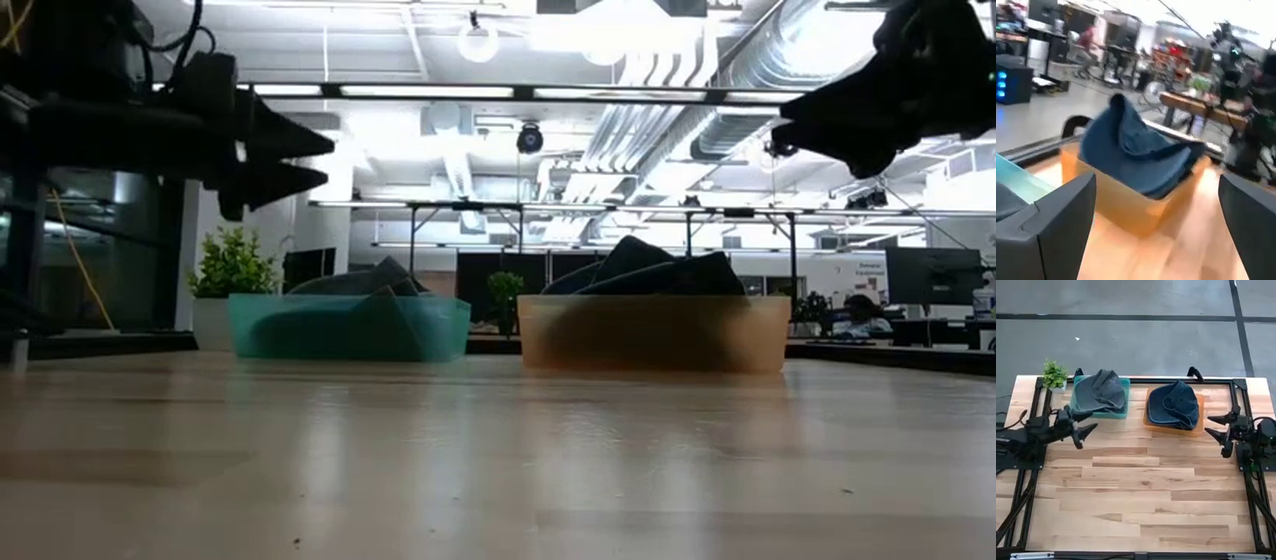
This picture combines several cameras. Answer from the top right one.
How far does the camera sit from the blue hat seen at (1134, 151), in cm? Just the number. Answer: 46.3
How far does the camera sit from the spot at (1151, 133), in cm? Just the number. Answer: 51.7
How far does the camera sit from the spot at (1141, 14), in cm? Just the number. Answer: 463.1
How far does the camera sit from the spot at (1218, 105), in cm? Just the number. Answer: 170.3
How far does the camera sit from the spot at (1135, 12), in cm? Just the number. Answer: 463.8
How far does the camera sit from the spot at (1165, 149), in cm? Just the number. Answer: 45.0
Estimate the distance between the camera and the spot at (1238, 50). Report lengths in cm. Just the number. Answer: 53.2
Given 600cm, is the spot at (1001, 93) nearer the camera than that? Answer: yes
